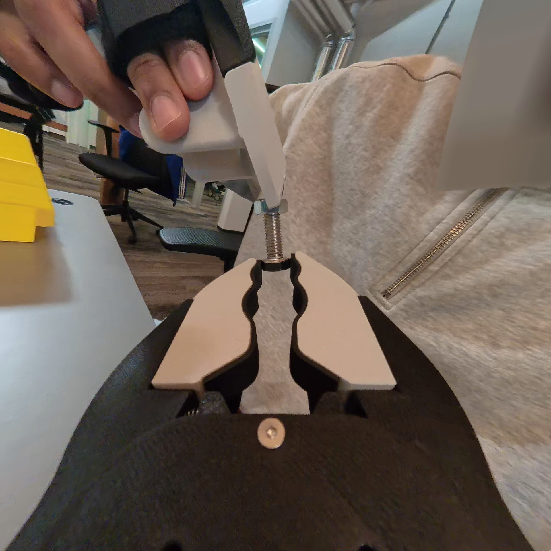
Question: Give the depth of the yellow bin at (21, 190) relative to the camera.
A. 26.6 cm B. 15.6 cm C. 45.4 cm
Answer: A.

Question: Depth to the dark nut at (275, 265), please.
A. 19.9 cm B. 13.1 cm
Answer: B.

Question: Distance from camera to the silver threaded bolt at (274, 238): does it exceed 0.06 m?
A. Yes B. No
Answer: A.

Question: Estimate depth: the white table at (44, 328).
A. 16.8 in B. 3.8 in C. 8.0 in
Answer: C.

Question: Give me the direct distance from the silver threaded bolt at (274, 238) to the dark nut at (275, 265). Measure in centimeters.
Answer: 1.5 cm.

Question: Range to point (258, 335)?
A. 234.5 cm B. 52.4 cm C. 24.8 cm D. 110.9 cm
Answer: C.

